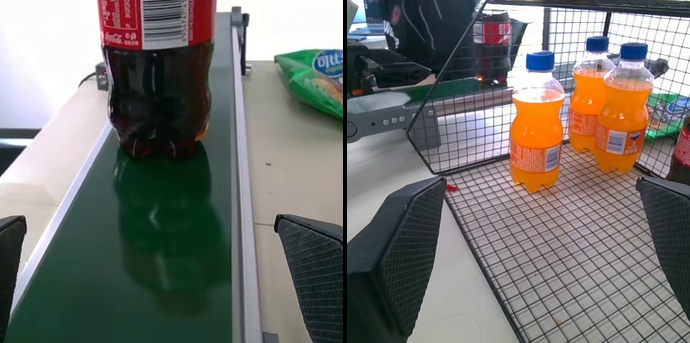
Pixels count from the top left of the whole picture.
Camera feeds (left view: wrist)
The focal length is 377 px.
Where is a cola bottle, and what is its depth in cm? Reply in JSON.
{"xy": [157, 55], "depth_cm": 18.9}
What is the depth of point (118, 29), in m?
0.189
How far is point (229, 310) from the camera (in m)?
0.129
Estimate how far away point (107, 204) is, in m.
0.186
